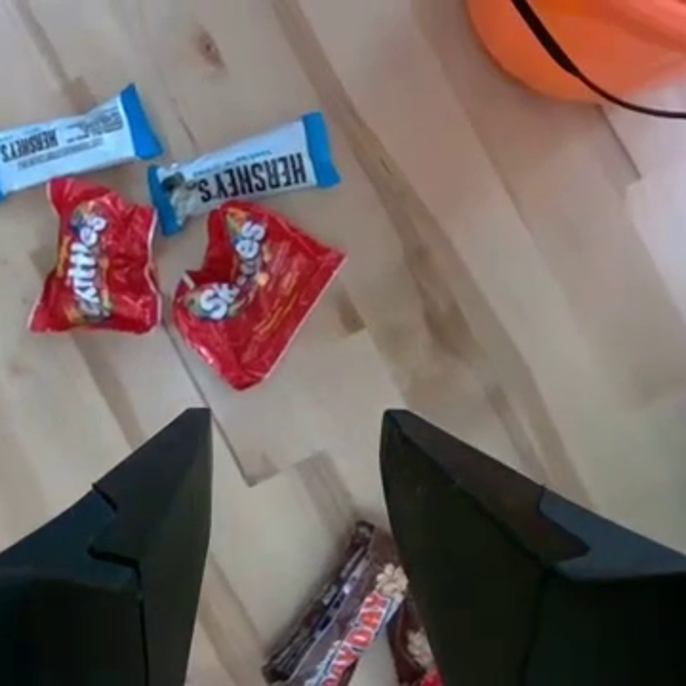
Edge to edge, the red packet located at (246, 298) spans 0.053 meters.
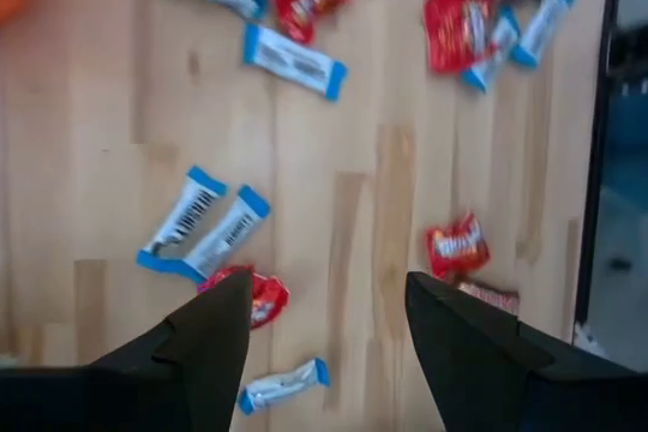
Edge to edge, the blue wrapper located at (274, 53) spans 0.030 meters.
